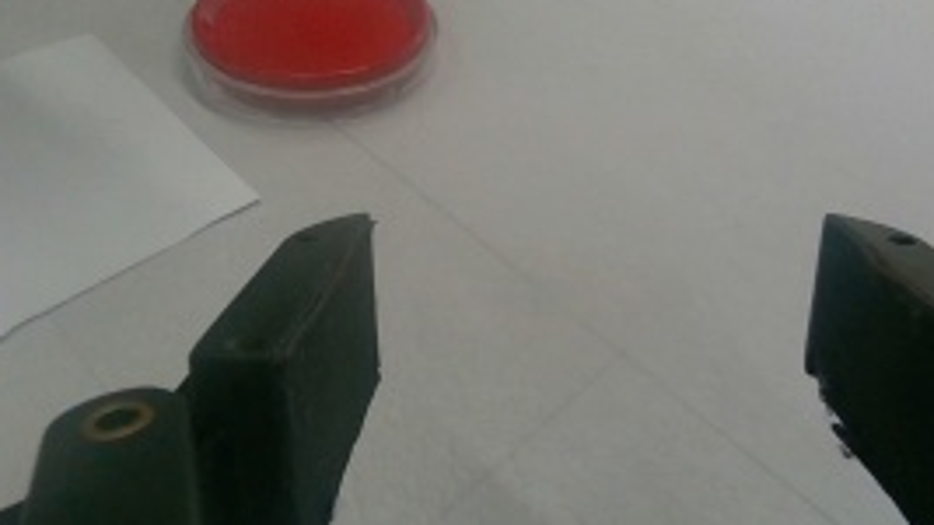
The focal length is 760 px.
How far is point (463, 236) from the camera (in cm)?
20.4
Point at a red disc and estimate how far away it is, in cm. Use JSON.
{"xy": [309, 26], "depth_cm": 24.6}
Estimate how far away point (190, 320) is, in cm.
17.6
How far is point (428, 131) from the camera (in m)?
0.23
